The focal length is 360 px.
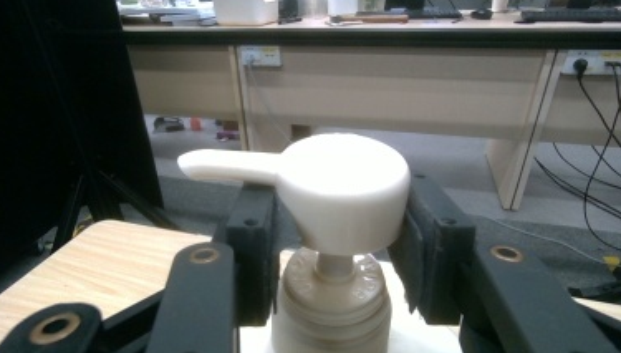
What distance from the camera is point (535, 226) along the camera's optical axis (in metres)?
1.47

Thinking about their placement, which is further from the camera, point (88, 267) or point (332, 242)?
point (88, 267)

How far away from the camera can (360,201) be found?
8.0 centimetres

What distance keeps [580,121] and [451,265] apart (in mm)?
1547

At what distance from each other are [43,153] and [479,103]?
63.40 inches

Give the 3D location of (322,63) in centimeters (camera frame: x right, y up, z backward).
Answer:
(4.6, 45.1, -143.8)

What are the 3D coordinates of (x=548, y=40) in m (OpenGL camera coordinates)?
(0.537, 0.307, -0.813)

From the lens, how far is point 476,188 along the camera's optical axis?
5.672 ft

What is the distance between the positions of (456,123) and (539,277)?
1487 millimetres

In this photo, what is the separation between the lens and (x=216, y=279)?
6.2 centimetres

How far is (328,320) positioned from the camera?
0.09 metres

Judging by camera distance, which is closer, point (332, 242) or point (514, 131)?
point (332, 242)

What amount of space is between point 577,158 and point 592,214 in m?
0.37

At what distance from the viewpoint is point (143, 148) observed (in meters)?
1.30

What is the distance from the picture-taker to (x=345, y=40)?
36.44 inches

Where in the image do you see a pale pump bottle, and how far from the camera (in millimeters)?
[328, 304], 94 millimeters

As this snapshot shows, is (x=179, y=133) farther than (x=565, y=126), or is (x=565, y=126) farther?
(x=179, y=133)

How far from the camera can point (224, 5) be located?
1.46 metres
